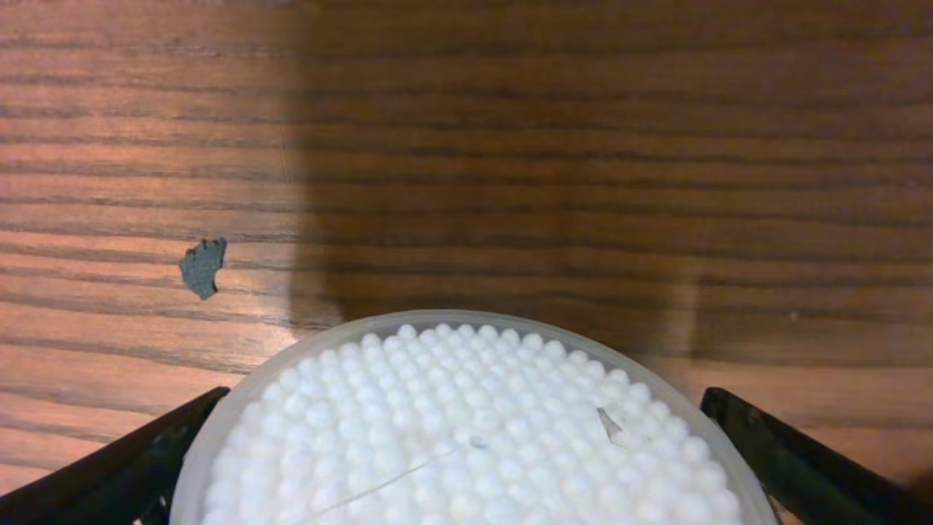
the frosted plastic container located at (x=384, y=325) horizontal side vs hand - Left.
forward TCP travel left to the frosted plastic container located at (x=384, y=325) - 14mm.
